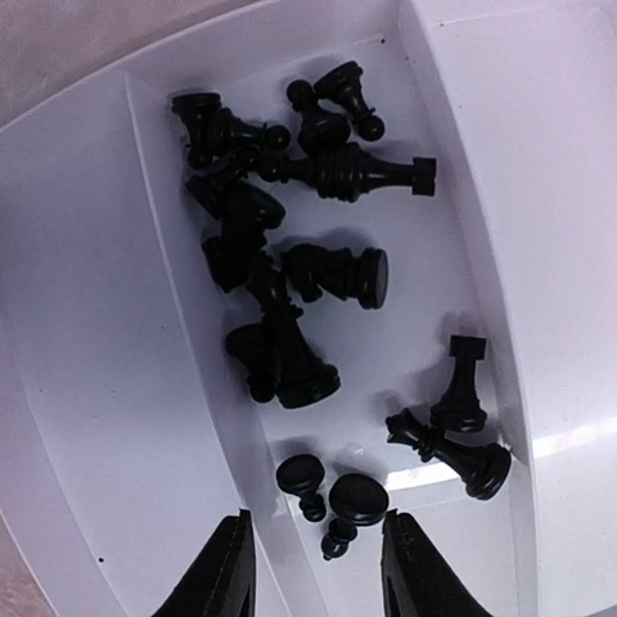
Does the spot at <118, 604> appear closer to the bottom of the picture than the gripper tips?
Yes.
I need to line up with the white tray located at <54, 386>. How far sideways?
4.1 inches left.
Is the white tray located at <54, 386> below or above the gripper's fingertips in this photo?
Above.
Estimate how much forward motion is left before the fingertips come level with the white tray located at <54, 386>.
Roughly 2.7 inches.
